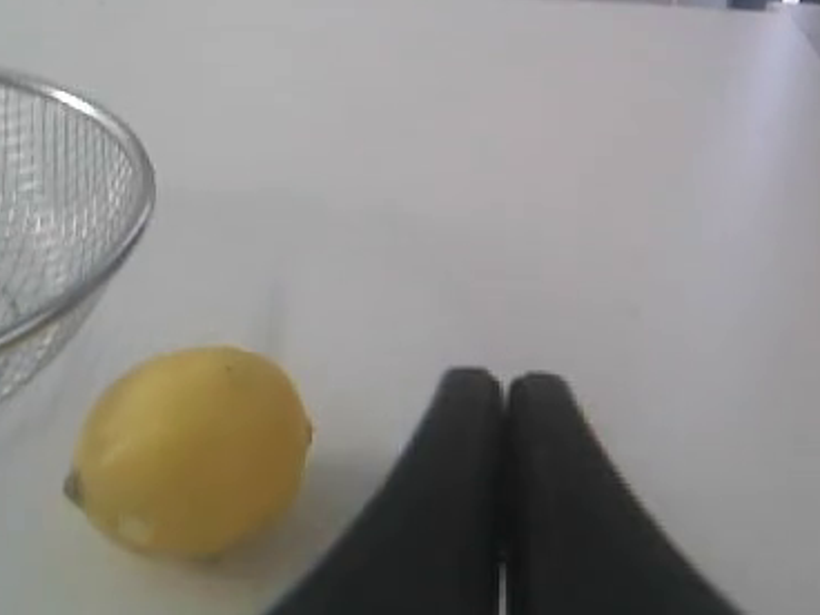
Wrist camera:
Q1. Do we move right or left to line up with the basket at pixel (105, 143)? Tell me briefly.
A1. Looks like left.

Q2. Is there a lemon in view?
A2. Yep.

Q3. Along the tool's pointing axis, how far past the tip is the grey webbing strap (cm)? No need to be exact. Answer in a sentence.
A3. I'd need a view that shows the grey webbing strap, and this one doesn't.

